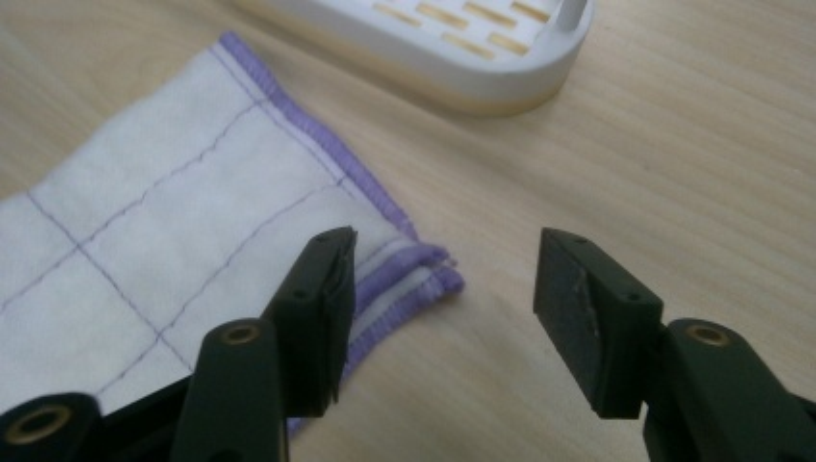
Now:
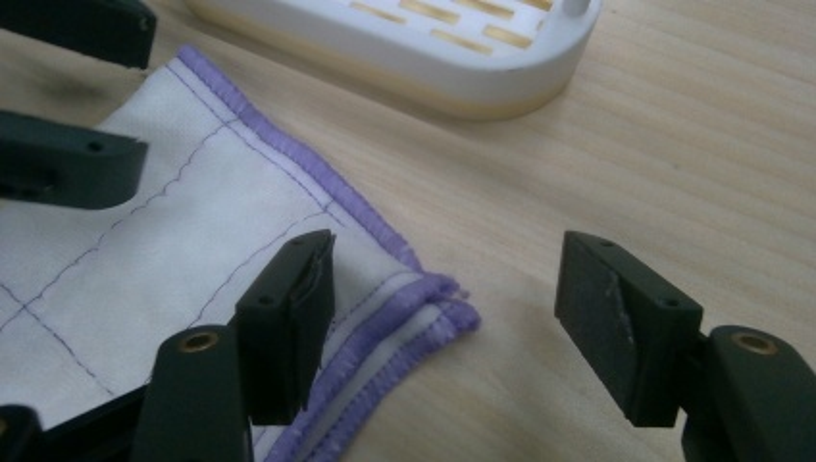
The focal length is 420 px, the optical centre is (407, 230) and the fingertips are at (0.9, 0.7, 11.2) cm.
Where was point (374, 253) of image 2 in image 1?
[379, 221]
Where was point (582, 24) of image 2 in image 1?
[572, 37]
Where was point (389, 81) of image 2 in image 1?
[403, 76]
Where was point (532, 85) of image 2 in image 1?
[527, 88]
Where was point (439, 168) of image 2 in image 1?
[441, 155]
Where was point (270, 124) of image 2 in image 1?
[296, 106]
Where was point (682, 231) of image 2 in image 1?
[646, 224]
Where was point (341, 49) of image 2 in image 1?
[363, 45]
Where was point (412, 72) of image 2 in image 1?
[424, 69]
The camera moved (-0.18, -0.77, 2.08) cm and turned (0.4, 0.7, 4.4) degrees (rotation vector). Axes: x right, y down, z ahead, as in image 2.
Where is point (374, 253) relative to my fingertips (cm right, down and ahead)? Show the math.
Same point in image 1: (379, 221)
Lens distortion: small
Corrected for the turn = (379, 221) rotated by (-0.4, -0.7, -4.4) degrees = (373, 226)
Disparity in y = 226 - 253 = -27 px
Pixels from centre = 226 - 230 = -4 px
Depth = (focal length * move down - pixels from centre * move ahead) / disparity = (420 * (-0.77) - (-4) * 2.08) / (-27) = (-323.4 - (-8.32)) / (-27) = -315.08 / (-27) = 11.7 cm
Right of the camera = (x - centre x) * depth / focal length = (374 - 407) * 11.7 / 420 = -0.9 cm
Down from the camera = (y - centre y) * depth / focal length = (253 - 230) * 11.7 / 420 = 0.6 cm
Offset = (right, down, depth) - fingertips = (-0.9, 0.6, 11.7) - (0.9, 0.7, 11.2) = (-1.8, -0.1, 0.5) cm
Between the fingers? yes
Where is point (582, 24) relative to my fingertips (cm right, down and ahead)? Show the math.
Same point in image 1: (572, 37)
Lens distortion: small
Corrected for the turn = (572, 37) rotated by (-0.4, -0.7, -4.4) degrees = (551, 30)
Disparity in x = 551 - 582 = -31 px
Pixels from centre = 551 - 407 = 144 px
Depth = (focal length * move right - pixels from centre * move ahead) / disparity = (420 * (-0.18) - 144 * 2.08) / (-31) = (-75.6 - 299.52) / (-31) = -375.12 / (-31) = 12.1 cm
Right of the camera = (x - centre x) * depth / focal length = (582 - 407) * 12.1 / 420 = 5.0 cm
Down from the camera = (y - centre y) * depth / focal length = (24 - 230) * 12.1 / 420 = -5.9 cm
Offset = (right, down, depth) - fingertips = (5.0, -5.9, 12.1) - (0.9, 0.7, 11.2) = (4.1, -6.6, 0.9) cm
Between the fingers? no
